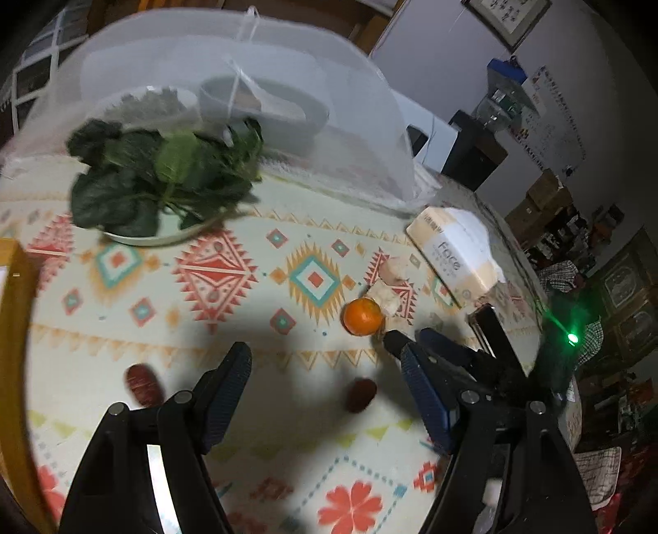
Checking: how far is the spot at pixel (x=434, y=166) from the spot at pixel (x=420, y=282), in meters? Roughly is fine. Number only.
0.78

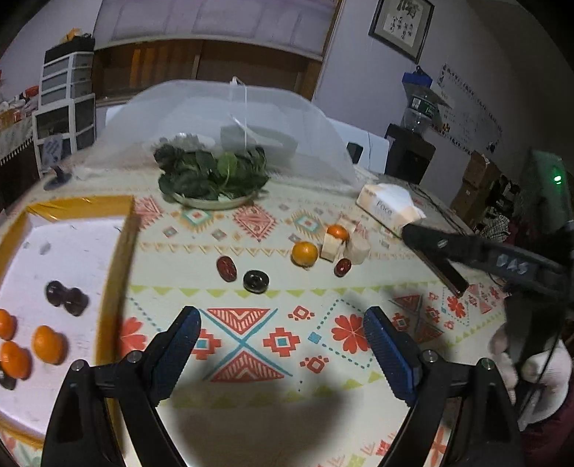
Checking: how far is the spot at pixel (x=102, y=320) from the spot at pixel (x=166, y=132), in meters? Roughly is fine. Number only.
0.49

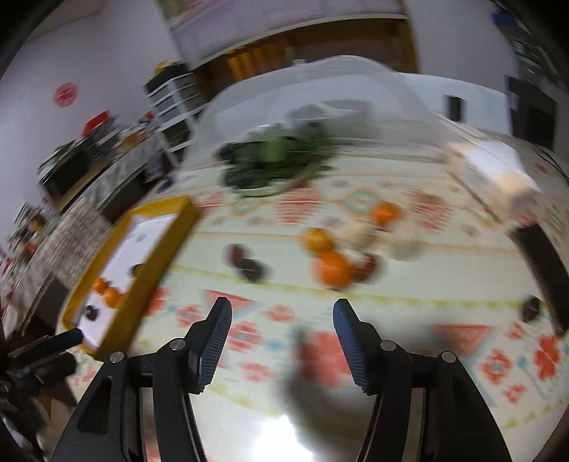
Checking: how far is the spot at pixel (x=418, y=284) from the spot at pixel (x=171, y=97), in meters? Roughly is fine. Number only.
1.71

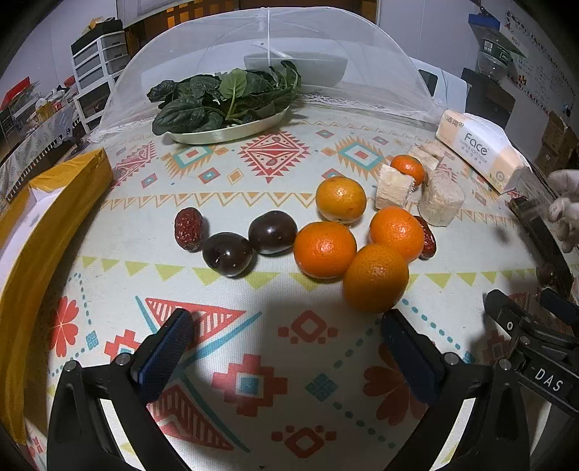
Checking: how far is the spot at pixel (x=400, y=375) from the spot at pixel (x=469, y=162), in meters? Roughly is fine. Number only.
0.30

